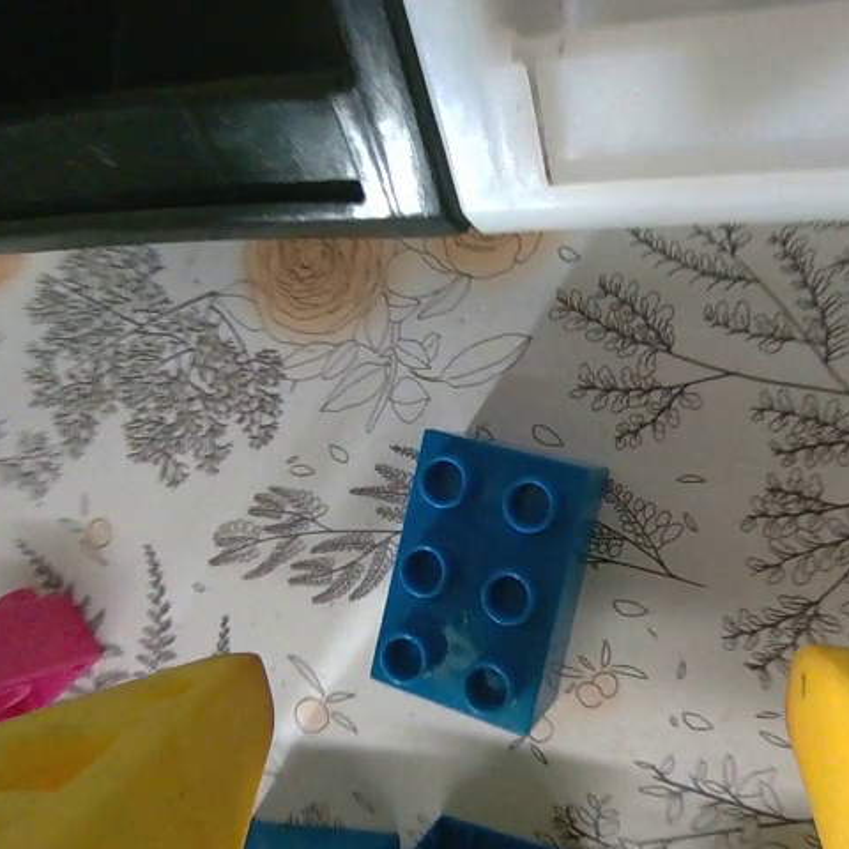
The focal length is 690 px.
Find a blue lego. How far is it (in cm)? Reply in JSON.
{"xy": [499, 526], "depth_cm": 11.9}
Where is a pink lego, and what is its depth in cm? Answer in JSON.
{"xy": [18, 650], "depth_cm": 15.4}
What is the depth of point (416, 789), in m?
0.143
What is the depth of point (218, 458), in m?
0.163
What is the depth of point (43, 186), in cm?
13.6
